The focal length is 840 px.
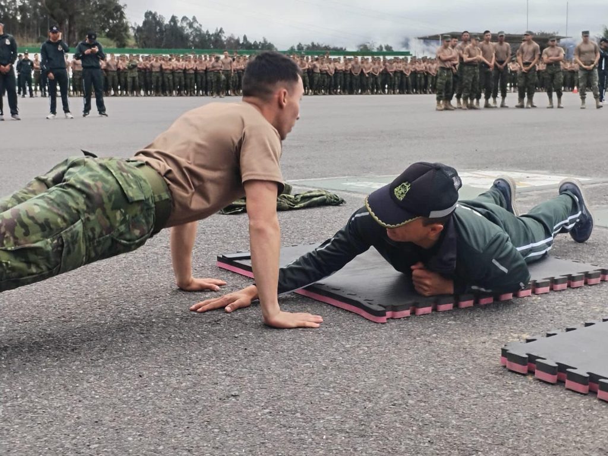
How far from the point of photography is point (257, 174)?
9.89 feet

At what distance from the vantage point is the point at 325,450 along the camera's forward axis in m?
2.10

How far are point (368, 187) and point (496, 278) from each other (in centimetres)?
374

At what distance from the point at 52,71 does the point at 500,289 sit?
15.5m

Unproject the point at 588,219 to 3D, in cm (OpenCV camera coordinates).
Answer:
(160, -5, 472)

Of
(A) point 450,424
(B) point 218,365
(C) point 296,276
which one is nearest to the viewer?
(A) point 450,424

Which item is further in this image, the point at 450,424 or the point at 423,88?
the point at 423,88

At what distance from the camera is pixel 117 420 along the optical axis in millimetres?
2287

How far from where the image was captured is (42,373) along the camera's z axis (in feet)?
8.74

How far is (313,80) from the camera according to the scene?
4072 centimetres

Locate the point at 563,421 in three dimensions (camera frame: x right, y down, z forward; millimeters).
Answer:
(707, 526, 2277)

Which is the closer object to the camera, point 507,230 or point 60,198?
point 60,198

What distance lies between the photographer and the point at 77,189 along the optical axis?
286 cm

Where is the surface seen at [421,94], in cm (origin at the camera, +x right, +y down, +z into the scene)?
(595, -676, 4244)

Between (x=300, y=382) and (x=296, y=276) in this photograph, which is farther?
(x=296, y=276)

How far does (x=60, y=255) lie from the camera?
2.78 metres

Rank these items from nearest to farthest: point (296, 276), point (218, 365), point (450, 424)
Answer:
point (450, 424)
point (218, 365)
point (296, 276)

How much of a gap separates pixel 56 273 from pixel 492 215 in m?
1.95

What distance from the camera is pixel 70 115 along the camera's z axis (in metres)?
18.2

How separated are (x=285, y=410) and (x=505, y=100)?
28882mm

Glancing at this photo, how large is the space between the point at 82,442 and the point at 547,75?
23334mm

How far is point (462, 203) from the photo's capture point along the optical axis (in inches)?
151

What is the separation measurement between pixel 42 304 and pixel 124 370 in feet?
3.20
